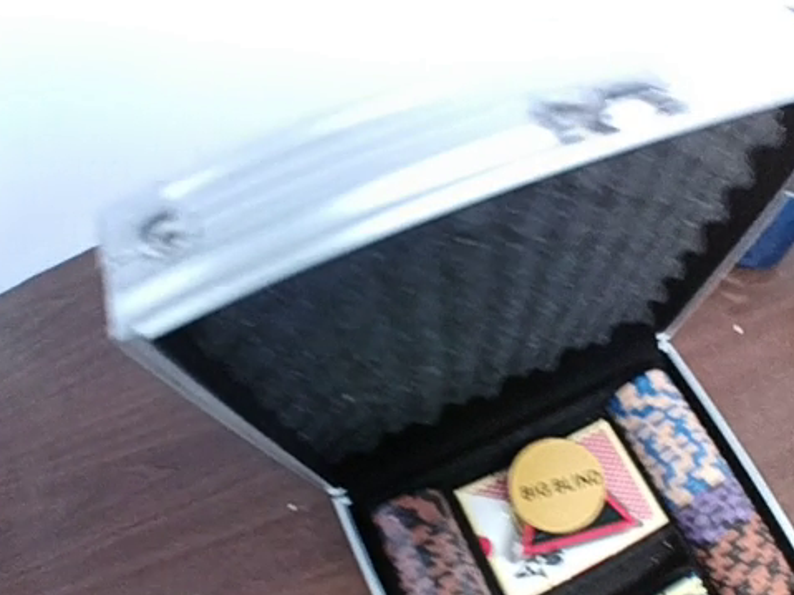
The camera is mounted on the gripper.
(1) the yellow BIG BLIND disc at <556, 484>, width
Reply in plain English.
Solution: The width of the yellow BIG BLIND disc at <556, 484> is 47 mm.
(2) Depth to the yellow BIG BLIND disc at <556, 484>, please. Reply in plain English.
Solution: The camera is separated from the yellow BIG BLIND disc at <556, 484> by 265 mm.
